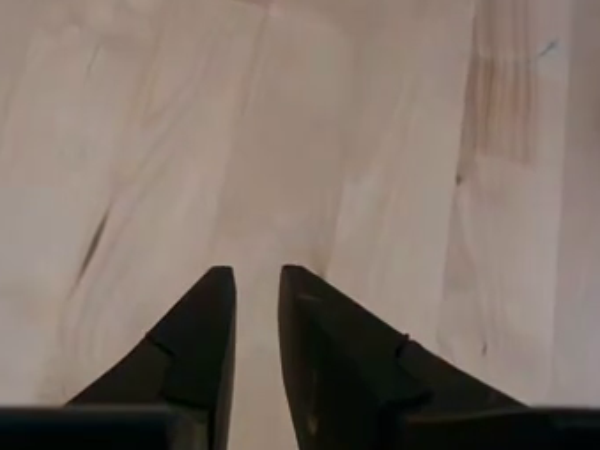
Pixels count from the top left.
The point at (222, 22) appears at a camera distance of 25 cm.
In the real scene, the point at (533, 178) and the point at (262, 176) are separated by 12 cm, point to point.
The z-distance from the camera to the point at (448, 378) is 7 cm.
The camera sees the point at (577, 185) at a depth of 27 cm.
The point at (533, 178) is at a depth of 27 cm.
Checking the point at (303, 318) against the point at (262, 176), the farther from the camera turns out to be the point at (262, 176).
